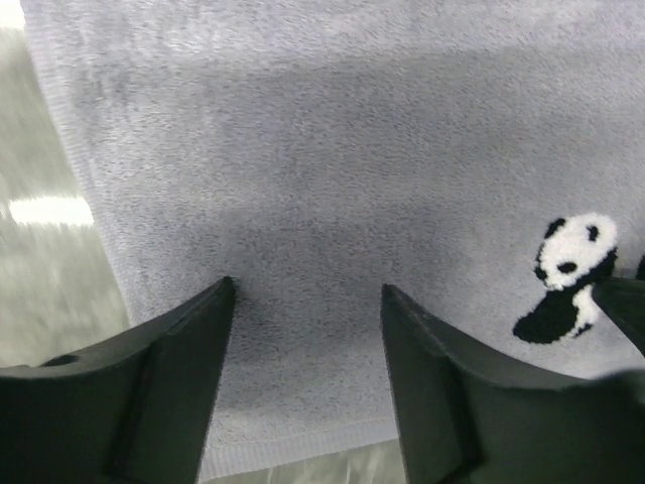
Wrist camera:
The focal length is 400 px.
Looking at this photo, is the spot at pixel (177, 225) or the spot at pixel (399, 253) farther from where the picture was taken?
Between the spot at pixel (177, 225) and the spot at pixel (399, 253), the one lying at greater depth is the spot at pixel (399, 253).

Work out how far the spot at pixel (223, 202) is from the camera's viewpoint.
The spot at pixel (223, 202) is at a depth of 13.9 cm.

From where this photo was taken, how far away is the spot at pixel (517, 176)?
The camera's distance to the spot at pixel (517, 176) comes out to 15.7 cm.

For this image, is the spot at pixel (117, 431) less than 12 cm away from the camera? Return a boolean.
True

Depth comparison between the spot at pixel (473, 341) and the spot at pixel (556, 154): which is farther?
Checking the spot at pixel (473, 341) against the spot at pixel (556, 154), the farther from the camera turns out to be the spot at pixel (556, 154).

